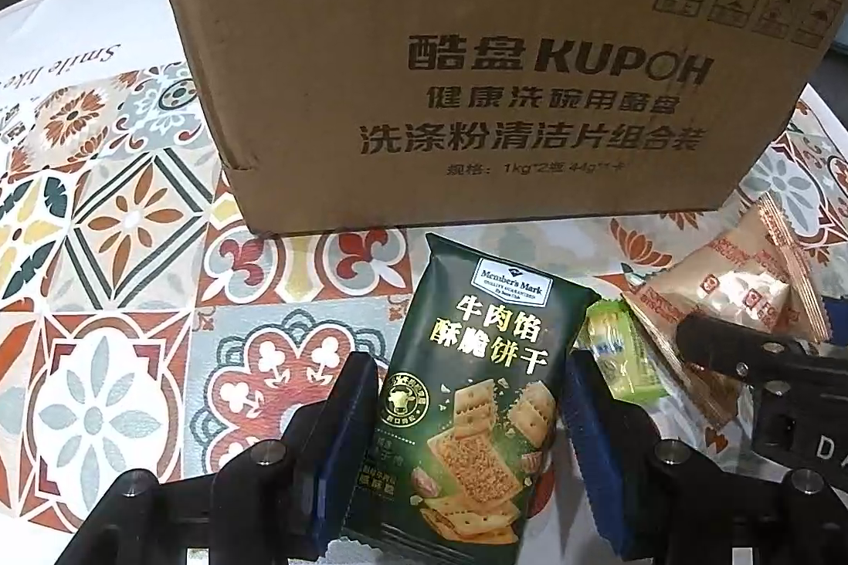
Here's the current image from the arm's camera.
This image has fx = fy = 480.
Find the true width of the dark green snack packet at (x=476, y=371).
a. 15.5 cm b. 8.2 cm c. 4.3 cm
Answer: c
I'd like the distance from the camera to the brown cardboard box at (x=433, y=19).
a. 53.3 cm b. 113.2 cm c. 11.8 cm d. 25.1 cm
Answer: c
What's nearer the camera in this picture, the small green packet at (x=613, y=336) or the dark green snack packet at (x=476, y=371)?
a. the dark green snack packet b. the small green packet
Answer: a
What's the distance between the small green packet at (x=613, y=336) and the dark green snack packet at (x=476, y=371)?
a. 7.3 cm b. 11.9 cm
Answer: a
